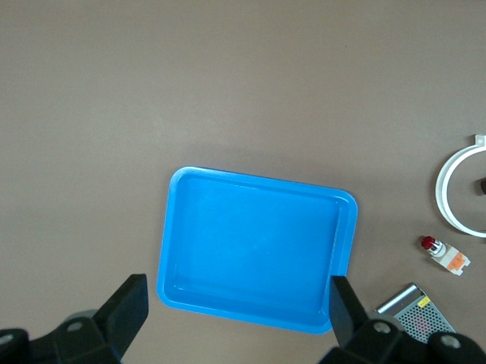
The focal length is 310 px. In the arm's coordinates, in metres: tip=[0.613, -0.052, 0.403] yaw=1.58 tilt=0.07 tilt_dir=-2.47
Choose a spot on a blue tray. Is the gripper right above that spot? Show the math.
Blue tray: pixel (171, 244)
Spot straight below the gripper: (263, 202)
Error right in the image: about -0.168 m
Error up in the image: about -0.072 m
Image right, in the arm's axes = (cos(yaw), sin(yaw)) = (cos(1.58), sin(1.58)) = (-0.009, 1.000)
Image up, in the arm's axes = (-sin(yaw), cos(yaw)) = (-1.000, -0.009)
Move = error right * image right + error up * image up = -0.168 * (-0.009, 1.000) + (-0.072) * (-1.000, -0.009) = (0.074, -0.167) m
New position = tip + move = (0.613, -0.052) + (0.074, -0.167) = (0.687, -0.219) m
Length of the move = sqrt(0.074^2 + (-0.167)^2) = 0.183 m
Lined up (within 0.02 m)? 0.183 >= 0.02, so no
